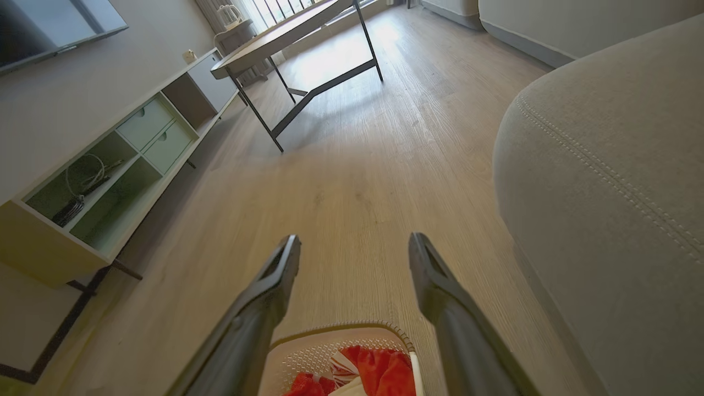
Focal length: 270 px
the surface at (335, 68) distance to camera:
7 feet
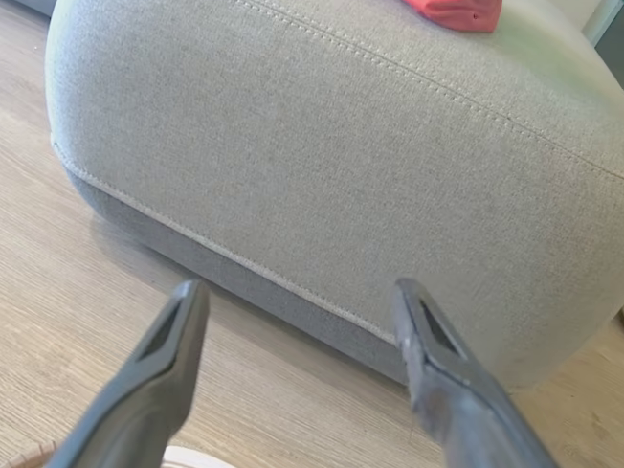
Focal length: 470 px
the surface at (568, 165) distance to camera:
1 foot
